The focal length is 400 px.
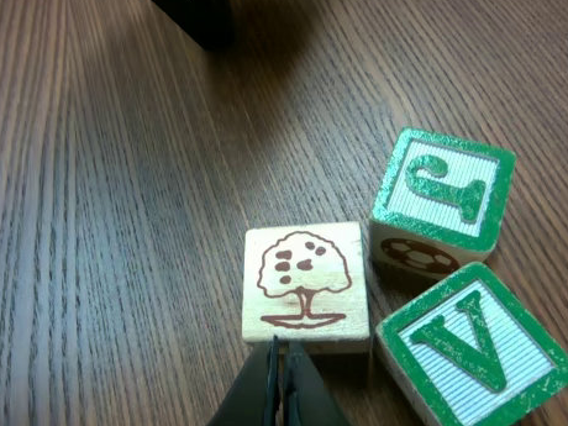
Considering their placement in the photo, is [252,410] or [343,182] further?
[343,182]

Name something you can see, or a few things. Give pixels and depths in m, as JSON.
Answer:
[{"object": "letter block", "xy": [438, 196], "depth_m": 0.100}]

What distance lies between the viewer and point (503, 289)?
0.089 meters

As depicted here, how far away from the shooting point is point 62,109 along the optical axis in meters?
0.183

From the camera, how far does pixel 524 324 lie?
0.279ft

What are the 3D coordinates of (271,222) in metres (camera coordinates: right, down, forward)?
(-0.004, 0.003, 0.139)

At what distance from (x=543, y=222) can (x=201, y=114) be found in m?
0.129

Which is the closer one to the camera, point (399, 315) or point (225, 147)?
point (399, 315)

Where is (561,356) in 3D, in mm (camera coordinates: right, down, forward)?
(56, 29, 81)

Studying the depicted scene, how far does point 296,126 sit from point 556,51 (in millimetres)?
98

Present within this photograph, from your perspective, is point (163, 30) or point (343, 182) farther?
point (163, 30)

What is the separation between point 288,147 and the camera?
0.492 feet

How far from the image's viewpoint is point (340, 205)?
0.137 m

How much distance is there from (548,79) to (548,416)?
0.361 feet

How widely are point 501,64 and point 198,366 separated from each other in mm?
150

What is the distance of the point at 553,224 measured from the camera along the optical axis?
0.121 metres

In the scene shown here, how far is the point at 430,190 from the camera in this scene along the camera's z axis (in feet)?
0.332

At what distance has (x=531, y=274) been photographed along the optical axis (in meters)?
0.116
